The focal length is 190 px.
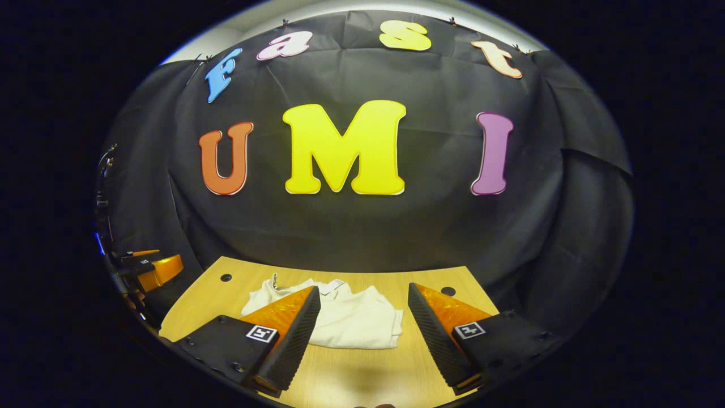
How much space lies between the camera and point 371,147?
0.49 meters

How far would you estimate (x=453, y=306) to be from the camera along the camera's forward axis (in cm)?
9.4

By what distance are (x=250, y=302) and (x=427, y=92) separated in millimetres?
929

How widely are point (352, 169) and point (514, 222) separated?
669mm

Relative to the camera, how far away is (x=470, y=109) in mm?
424

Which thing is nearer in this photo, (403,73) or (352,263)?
(403,73)

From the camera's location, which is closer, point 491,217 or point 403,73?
point 403,73

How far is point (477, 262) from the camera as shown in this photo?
624 millimetres

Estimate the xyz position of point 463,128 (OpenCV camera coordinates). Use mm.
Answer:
(307, -281, 451)

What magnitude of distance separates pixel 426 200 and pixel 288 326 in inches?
20.72

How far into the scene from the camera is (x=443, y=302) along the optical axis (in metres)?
0.10

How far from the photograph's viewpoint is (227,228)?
60.9cm

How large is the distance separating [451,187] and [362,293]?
0.47m

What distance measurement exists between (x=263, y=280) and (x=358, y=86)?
0.82 meters

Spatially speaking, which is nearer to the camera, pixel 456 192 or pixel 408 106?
pixel 408 106

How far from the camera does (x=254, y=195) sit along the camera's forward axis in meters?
0.55

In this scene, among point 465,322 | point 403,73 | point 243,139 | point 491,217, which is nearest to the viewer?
point 465,322

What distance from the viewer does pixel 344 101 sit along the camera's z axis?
44.7 centimetres

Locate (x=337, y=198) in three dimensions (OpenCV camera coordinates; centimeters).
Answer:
(-7.8, -3.6, 54.5)

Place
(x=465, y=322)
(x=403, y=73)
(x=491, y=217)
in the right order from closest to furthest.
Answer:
(x=465, y=322), (x=403, y=73), (x=491, y=217)

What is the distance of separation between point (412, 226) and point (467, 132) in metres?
0.39

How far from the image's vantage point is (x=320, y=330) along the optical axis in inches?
14.77

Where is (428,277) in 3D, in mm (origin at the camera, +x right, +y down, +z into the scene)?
(243, 295, 608)
